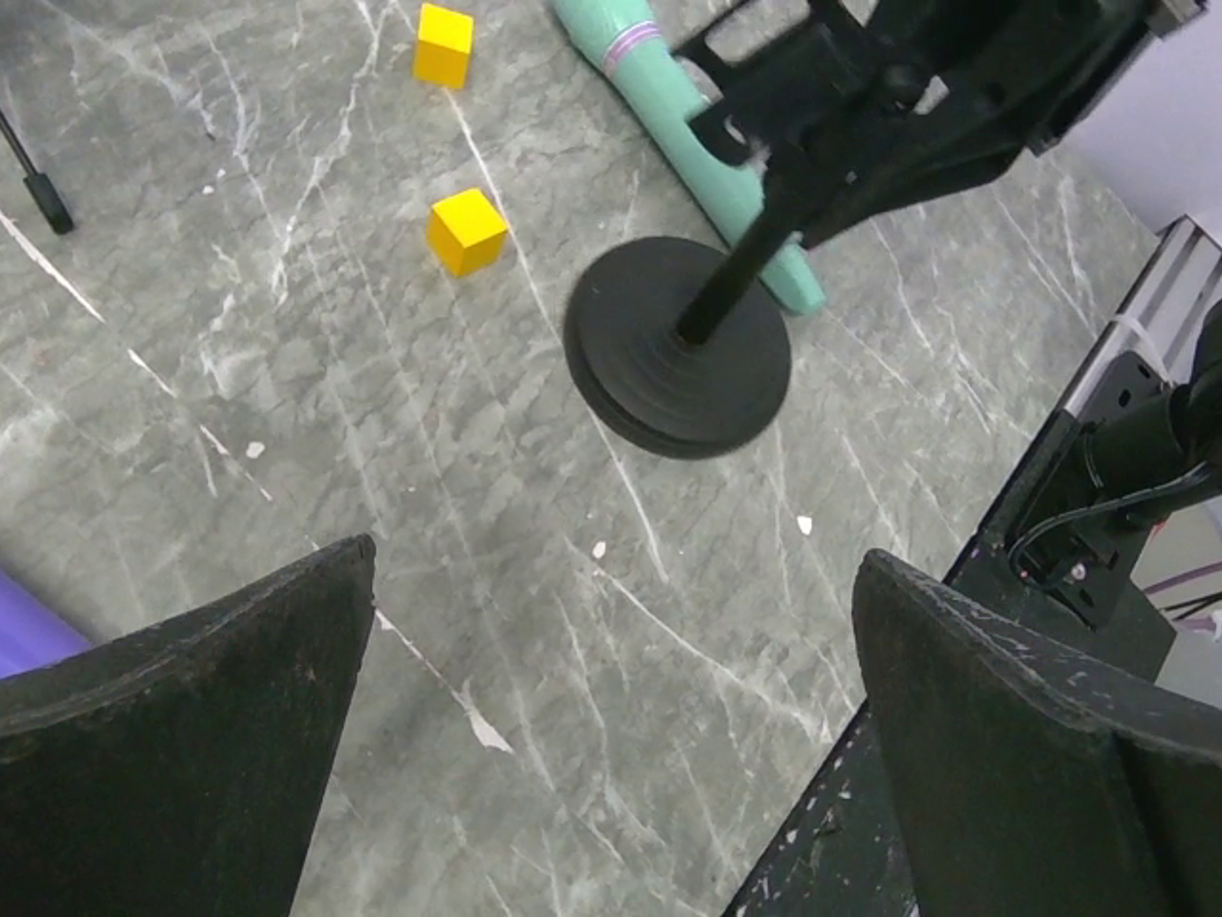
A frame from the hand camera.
Pick the farther one: the small yellow cube @ [464, 224] or the mint green microphone @ [615, 39]. -> the mint green microphone
Give me the range from the camera to the black round-base stand @ [684, 381]. Roughly is fine. Say it as you would aloud. -> fifteen inches
Check whether the width of the small yellow cube @ [464, 224] is under 2 inches. (yes/no) -> yes
